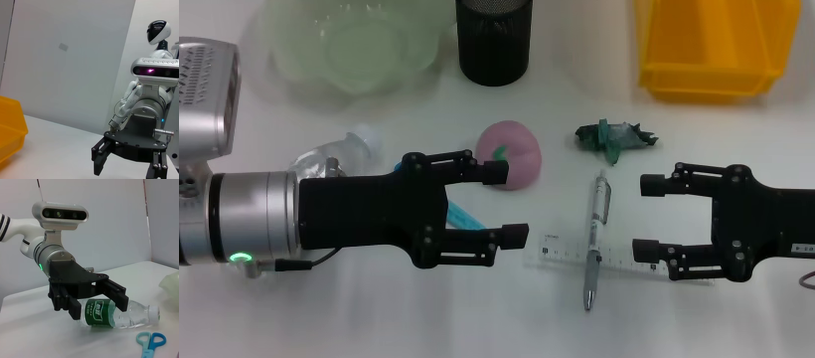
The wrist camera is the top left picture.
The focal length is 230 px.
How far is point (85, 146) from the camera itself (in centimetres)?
63.4

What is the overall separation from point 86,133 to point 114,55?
0.275 m

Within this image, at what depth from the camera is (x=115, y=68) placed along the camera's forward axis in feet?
2.513

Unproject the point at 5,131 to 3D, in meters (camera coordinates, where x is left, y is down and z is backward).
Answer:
(0.178, 0.088, -0.473)

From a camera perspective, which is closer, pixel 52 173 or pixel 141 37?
pixel 52 173

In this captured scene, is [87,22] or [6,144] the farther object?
[87,22]

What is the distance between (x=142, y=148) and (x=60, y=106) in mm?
503

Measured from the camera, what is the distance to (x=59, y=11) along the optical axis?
749 millimetres

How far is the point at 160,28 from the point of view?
6.133ft

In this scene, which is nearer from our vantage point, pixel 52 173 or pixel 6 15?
pixel 52 173

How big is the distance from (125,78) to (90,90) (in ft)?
5.231

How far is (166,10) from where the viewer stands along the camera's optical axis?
7.167ft

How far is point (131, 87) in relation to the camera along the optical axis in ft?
6.839

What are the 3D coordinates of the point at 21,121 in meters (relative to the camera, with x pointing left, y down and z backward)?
(0.144, 0.067, -0.471)

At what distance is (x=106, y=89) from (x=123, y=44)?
15.9 centimetres

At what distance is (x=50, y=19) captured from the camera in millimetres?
755

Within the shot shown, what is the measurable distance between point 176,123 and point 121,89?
0.648 m

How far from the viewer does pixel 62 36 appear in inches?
29.96

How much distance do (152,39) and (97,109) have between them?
1316 mm

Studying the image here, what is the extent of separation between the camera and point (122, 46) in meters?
0.754

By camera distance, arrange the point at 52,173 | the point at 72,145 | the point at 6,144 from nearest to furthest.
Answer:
1. the point at 6,144
2. the point at 52,173
3. the point at 72,145

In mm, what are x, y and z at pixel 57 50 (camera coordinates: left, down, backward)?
(107, -133, -768)

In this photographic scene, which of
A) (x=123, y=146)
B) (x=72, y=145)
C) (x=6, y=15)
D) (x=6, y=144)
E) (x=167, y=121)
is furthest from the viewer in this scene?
(x=167, y=121)
